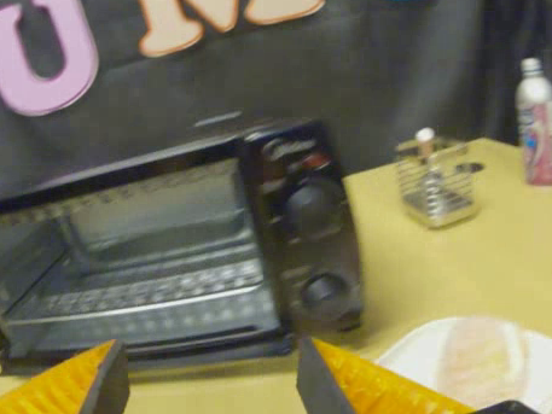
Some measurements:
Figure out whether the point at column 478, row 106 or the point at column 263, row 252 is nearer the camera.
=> The point at column 263, row 252.
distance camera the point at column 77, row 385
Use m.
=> Approx. 0.099 m.
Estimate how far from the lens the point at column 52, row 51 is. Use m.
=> Approx. 0.680 m.
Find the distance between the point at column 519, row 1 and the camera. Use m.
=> Approx. 0.692 m.
